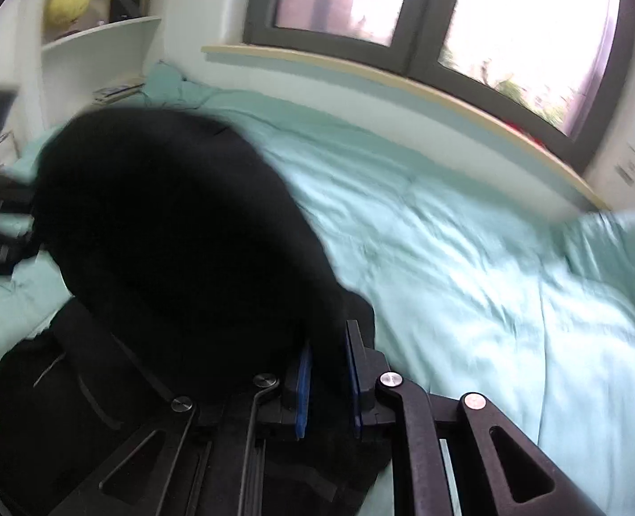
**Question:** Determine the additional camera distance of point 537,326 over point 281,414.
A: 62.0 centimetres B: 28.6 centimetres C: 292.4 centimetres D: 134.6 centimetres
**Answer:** B: 28.6 centimetres

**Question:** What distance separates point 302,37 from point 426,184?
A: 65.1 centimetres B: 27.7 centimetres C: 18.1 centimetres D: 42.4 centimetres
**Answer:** A: 65.1 centimetres

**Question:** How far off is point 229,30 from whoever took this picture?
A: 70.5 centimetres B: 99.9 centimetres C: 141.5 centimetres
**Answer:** A: 70.5 centimetres

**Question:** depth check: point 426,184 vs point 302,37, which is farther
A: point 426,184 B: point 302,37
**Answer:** B: point 302,37

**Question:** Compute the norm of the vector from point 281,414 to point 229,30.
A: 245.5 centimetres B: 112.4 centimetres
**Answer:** B: 112.4 centimetres

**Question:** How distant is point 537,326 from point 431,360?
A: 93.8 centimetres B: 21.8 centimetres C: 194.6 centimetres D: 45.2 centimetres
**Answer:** B: 21.8 centimetres

